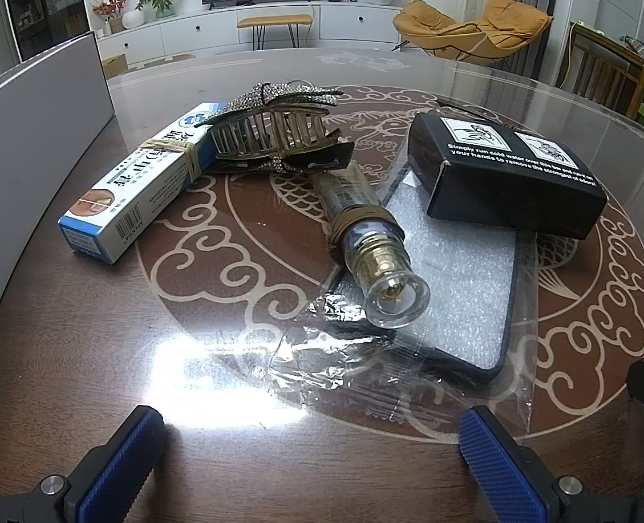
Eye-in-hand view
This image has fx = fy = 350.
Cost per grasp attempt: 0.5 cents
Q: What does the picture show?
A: Two gripper fingers face a round patterned table holding a jumble of small items, including cartons, a hair clip and a plastic-wrapped flat item, with furniture in the background.
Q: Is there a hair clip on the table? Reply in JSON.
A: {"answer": "yes"}
Q: What's the z-distance of the black box at (x=507, y=183) from the camera in centimeters? Round it.
A: 16 cm.
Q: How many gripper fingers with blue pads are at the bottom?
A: Two
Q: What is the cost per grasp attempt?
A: 0.5 cents
